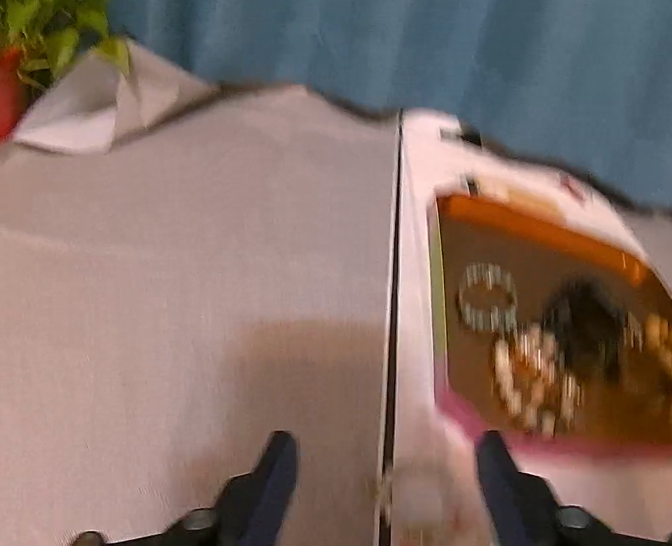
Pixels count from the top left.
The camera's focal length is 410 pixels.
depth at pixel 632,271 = 34.6 cm
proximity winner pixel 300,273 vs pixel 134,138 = pixel 300,273
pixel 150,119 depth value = 43.2 cm
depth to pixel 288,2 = 47.3 cm
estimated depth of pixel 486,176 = 45.9 cm
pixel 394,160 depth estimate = 44.2 cm
